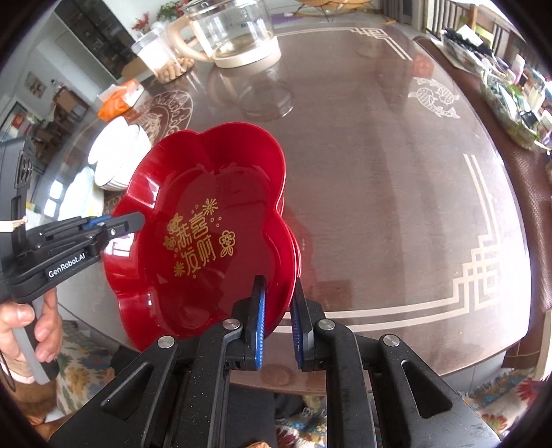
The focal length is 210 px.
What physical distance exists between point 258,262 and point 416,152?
21.3 cm

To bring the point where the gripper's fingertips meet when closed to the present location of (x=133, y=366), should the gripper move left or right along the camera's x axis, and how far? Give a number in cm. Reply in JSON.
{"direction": "left", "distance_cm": 4.8}

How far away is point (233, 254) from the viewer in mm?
142

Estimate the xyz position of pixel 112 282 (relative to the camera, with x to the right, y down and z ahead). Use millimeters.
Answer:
(-142, 48, 145)

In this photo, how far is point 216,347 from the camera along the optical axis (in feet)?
0.201

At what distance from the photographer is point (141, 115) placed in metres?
0.380

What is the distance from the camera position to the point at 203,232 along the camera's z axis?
0.520 ft

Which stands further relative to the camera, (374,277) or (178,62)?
(178,62)

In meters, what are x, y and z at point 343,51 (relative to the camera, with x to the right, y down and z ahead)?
(0.131, -0.329, 0.279)

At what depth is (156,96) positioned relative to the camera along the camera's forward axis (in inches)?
15.46

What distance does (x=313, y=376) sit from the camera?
0.156m

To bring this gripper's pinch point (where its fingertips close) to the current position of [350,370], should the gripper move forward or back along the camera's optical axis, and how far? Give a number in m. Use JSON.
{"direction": "back", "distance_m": 0.079}

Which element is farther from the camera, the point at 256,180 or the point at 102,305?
the point at 102,305

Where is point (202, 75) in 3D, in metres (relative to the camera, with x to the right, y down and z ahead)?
(-0.154, -0.334, 0.359)

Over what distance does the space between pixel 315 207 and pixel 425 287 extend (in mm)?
134

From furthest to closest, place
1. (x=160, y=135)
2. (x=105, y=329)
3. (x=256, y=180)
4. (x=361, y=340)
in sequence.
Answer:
(x=160, y=135)
(x=105, y=329)
(x=256, y=180)
(x=361, y=340)

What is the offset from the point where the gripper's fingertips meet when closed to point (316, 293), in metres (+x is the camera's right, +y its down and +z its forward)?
(0.038, 0.021, 0.051)

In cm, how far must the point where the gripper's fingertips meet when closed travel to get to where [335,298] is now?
7.5

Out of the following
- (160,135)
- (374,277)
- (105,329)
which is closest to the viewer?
(374,277)

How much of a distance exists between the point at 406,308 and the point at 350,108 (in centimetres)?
24.1

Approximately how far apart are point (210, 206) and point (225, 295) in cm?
7.0

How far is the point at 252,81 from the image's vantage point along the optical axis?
300mm

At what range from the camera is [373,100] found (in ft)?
0.747

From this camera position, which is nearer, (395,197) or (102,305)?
(395,197)

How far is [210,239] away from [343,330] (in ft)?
0.376

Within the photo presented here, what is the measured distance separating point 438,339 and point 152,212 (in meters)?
0.301

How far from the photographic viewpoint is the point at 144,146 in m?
0.253
